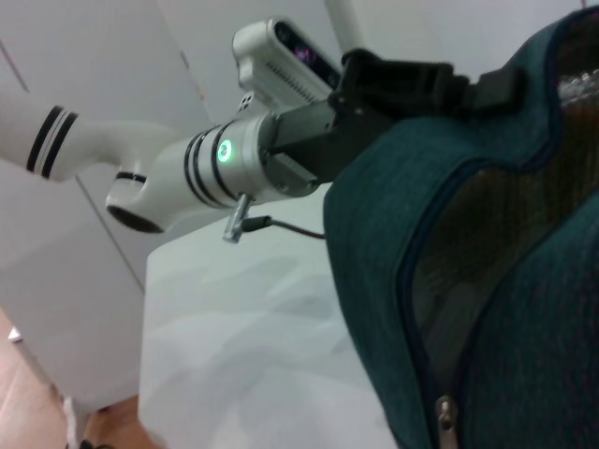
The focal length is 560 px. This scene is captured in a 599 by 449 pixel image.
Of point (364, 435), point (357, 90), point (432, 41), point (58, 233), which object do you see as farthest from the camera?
point (58, 233)

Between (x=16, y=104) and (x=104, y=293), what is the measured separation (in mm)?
1180

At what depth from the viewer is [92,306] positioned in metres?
1.522

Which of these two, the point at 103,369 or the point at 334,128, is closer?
the point at 334,128

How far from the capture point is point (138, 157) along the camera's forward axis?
414mm

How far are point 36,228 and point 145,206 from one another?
1139 millimetres

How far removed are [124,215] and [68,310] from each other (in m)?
1.225

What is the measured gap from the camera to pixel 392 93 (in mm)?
243

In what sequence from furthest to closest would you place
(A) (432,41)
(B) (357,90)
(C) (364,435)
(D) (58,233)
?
1. (D) (58,233)
2. (A) (432,41)
3. (C) (364,435)
4. (B) (357,90)

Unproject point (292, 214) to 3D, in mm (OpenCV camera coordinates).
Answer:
(-15, -14, 644)

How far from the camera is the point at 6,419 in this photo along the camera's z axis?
1.730 metres

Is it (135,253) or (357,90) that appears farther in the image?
(135,253)

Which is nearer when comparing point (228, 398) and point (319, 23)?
point (228, 398)

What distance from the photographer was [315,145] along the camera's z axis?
285mm

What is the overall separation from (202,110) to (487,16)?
678 millimetres

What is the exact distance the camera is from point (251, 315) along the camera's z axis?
0.469m

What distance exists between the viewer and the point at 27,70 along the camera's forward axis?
118.1 centimetres

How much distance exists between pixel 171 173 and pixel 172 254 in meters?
0.290

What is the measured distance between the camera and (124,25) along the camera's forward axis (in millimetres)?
1181

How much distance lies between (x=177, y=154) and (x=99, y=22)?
0.937m

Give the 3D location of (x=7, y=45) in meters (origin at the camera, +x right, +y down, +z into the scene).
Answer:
(-0.604, -0.367, 1.156)

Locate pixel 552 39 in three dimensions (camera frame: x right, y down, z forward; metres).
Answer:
(0.088, -0.067, 0.204)

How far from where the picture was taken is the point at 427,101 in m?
0.235
